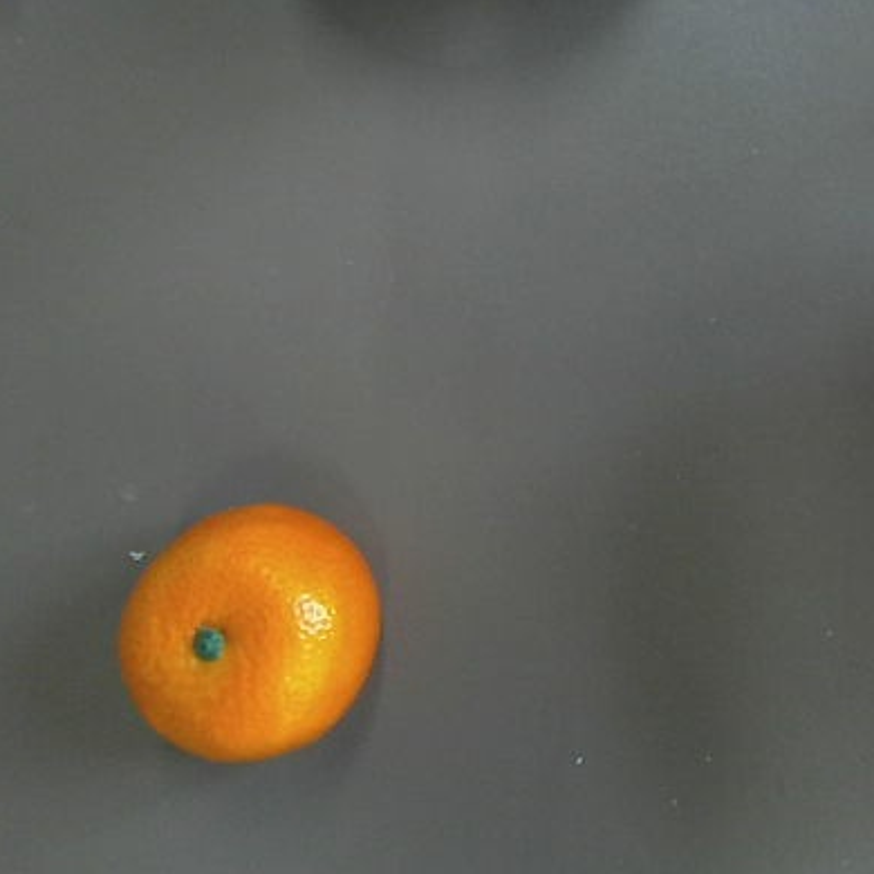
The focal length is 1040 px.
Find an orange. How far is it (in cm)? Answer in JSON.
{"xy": [252, 626], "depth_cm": 28.5}
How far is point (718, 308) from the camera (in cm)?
34.1
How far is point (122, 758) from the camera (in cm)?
33.8
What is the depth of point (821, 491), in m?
0.330
